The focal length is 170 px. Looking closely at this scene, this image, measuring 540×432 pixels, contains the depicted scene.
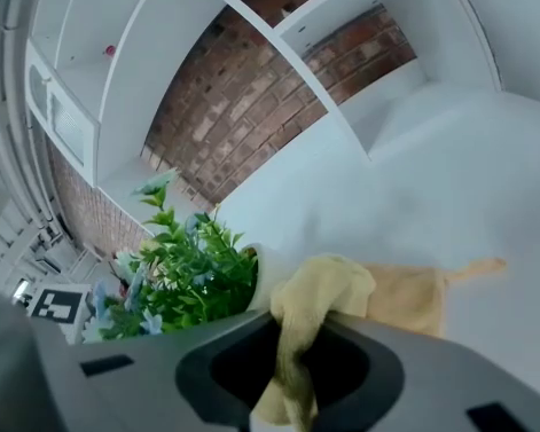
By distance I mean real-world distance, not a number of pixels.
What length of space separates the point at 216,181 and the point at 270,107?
40.9cm

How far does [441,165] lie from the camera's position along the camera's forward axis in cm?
14.9

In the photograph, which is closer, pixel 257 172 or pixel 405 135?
pixel 405 135

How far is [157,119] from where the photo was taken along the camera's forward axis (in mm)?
637

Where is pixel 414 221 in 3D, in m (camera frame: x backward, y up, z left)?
(-0.143, -0.005, -0.148)

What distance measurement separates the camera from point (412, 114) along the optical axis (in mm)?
242

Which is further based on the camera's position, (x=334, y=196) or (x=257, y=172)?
(x=257, y=172)

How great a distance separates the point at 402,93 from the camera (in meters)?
0.314

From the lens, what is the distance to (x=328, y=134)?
1.400ft

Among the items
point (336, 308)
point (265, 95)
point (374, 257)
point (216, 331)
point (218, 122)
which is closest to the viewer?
point (216, 331)

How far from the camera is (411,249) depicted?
0.130 m

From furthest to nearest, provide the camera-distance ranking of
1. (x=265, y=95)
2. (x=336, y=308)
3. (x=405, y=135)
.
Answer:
(x=265, y=95) → (x=405, y=135) → (x=336, y=308)

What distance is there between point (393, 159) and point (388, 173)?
0.104 feet

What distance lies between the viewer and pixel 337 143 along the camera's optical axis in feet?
1.259

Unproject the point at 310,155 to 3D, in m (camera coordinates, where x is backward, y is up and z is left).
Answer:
(-0.460, 0.171, -0.109)

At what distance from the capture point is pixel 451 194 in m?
0.124

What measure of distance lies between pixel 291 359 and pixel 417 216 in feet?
0.581

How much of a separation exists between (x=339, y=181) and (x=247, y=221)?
304 millimetres

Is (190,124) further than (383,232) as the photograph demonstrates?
Yes

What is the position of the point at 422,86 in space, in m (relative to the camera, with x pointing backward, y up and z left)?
(-0.271, 0.328, -0.362)

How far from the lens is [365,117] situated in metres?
0.372

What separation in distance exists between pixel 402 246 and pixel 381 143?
0.210 m
